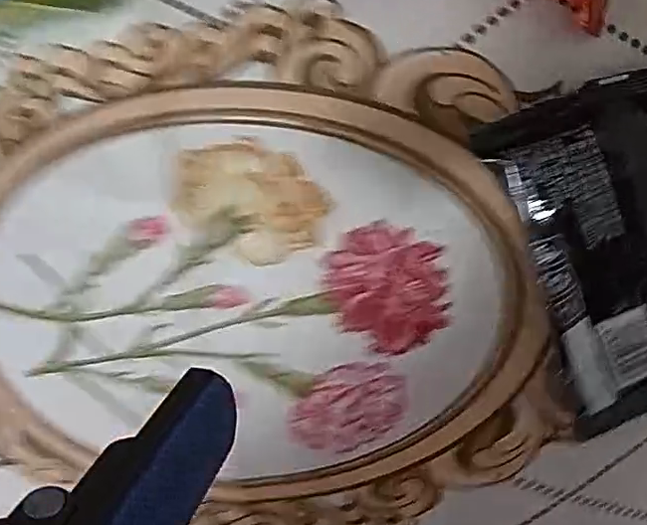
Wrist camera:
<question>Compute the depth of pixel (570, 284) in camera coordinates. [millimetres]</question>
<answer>194</answer>
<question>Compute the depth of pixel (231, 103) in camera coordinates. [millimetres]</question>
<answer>198</answer>
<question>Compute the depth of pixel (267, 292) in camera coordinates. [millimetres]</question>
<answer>218</answer>
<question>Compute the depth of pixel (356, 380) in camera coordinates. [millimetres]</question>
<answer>225</answer>
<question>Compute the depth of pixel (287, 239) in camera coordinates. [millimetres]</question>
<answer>211</answer>
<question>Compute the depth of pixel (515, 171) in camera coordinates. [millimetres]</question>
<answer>188</answer>
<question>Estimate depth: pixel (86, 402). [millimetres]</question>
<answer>246</answer>
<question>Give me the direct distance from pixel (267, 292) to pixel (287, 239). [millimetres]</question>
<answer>22</answer>
